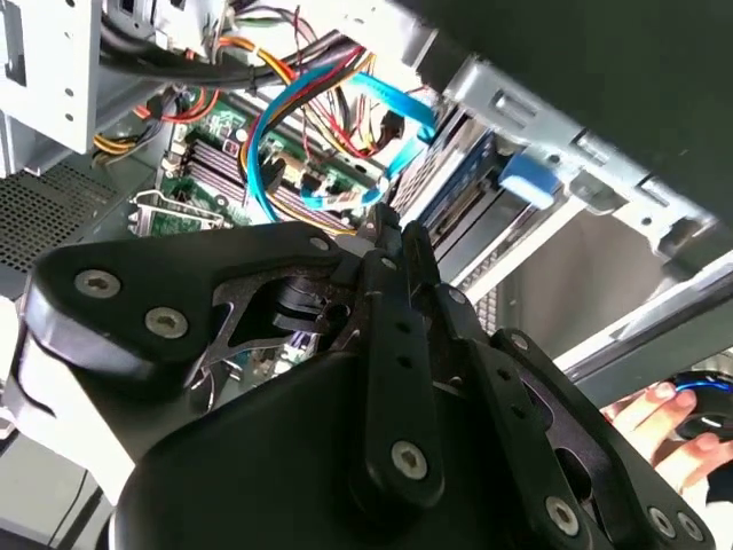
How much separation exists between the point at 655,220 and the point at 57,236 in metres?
0.329

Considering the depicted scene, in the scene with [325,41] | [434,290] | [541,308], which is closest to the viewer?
[434,290]

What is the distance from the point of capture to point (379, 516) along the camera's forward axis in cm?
6.0

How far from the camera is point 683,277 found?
135 millimetres

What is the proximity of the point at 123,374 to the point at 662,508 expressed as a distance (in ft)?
0.319

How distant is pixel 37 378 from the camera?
0.072m

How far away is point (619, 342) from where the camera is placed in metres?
0.159

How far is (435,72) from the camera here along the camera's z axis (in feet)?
0.372

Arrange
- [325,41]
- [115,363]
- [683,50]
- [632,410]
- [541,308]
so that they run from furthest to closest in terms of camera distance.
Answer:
[632,410], [541,308], [325,41], [683,50], [115,363]

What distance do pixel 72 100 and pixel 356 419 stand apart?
149 millimetres

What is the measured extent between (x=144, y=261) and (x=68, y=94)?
108 millimetres

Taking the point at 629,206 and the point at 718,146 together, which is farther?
the point at 629,206

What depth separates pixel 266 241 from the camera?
103mm

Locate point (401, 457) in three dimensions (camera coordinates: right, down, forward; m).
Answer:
(0.005, 0.026, 0.064)

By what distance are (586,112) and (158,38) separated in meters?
0.226

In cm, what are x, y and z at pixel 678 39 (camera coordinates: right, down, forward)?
(6.5, -4.9, 9.3)

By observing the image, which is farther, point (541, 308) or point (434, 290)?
point (541, 308)

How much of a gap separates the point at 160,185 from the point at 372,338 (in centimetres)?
32.8

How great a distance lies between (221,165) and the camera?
1.079ft

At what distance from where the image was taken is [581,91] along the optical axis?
0.104 m

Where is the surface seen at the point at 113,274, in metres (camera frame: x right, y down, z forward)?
(-0.041, 0.000, 0.074)

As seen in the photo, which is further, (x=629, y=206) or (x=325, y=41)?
(x=325, y=41)

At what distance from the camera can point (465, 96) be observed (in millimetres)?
115
